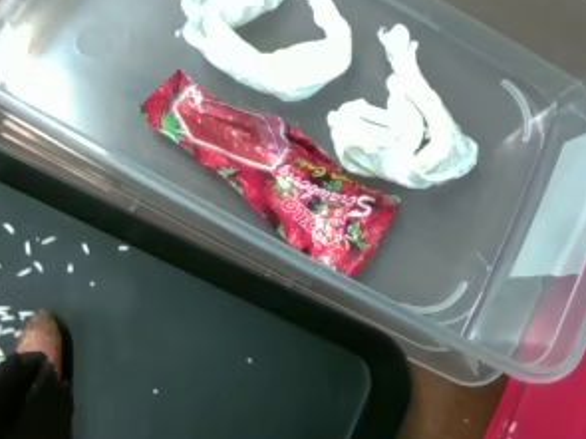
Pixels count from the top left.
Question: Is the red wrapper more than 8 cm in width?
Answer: nope

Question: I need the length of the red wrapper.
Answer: 13.5 cm

